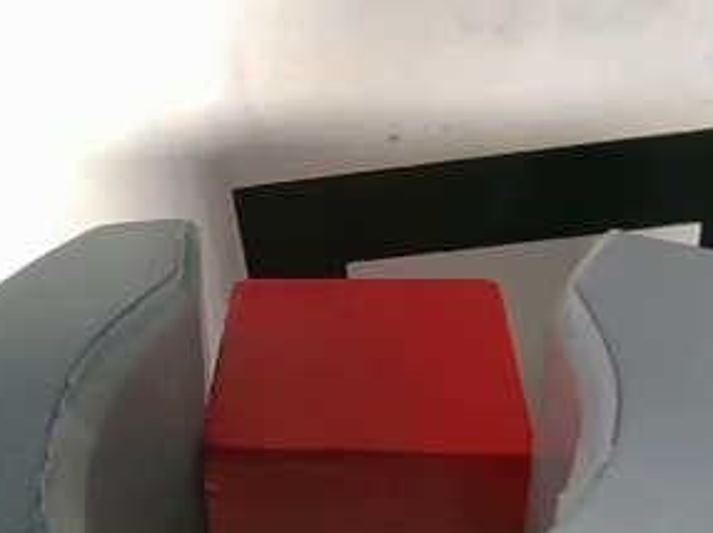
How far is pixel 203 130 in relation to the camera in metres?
0.163

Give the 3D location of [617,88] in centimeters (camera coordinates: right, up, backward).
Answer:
(4.1, 2.8, -16.5)

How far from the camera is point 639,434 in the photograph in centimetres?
7.8

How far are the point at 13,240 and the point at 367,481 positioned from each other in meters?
0.091

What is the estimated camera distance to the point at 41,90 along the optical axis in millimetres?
157

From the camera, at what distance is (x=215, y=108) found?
0.161 metres

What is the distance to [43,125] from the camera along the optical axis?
0.160m

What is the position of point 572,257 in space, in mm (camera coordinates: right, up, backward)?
(38, 1, -183)

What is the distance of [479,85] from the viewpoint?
16.3cm

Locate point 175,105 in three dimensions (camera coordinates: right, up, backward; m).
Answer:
(-0.030, 0.027, -0.160)

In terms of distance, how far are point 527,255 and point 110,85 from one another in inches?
3.13

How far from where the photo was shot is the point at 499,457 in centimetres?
11.3

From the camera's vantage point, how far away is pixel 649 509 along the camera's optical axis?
0.071 m

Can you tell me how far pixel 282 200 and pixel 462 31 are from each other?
0.041 meters

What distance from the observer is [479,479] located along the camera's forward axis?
0.114 metres

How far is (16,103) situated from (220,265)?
0.153ft

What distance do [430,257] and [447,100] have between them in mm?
31
